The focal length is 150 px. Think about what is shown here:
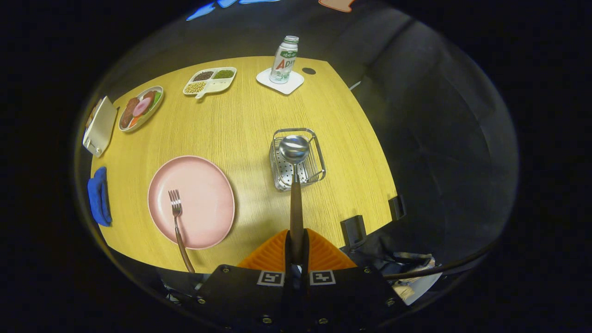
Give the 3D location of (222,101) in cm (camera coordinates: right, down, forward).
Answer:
(-21.2, -21.1, 32.6)

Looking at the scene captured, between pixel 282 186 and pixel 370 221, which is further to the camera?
pixel 370 221

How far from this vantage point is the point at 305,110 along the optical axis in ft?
1.279

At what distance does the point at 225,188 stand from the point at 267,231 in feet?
0.413

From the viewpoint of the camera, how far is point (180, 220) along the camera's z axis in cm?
20.7

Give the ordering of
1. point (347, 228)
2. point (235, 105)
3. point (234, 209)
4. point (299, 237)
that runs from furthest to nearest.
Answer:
point (235, 105), point (347, 228), point (234, 209), point (299, 237)

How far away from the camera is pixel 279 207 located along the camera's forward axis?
0.289 metres

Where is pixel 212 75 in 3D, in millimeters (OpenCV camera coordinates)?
(-283, -348, 318)

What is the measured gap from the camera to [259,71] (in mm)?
399

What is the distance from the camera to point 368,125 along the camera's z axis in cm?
44.8

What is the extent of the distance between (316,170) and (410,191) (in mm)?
554

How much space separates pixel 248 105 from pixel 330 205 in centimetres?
35.5

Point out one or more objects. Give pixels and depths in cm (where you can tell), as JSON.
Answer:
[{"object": "white divided tray", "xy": [210, 81], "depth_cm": 31.1}, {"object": "wooden table", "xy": [240, 120], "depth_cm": 32.6}, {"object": "wire cutlery holder", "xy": [284, 174]}, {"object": "white coaster", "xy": [286, 89], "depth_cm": 39.0}, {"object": "blue cloth", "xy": [99, 195]}, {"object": "bottle", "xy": [284, 59], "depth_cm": 29.1}]

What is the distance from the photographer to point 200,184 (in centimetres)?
24.6

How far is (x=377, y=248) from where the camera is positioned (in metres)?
1.146

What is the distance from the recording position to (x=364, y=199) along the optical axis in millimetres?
350

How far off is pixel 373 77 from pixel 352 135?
1.441 ft

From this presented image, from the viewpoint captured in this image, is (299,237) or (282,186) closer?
(299,237)
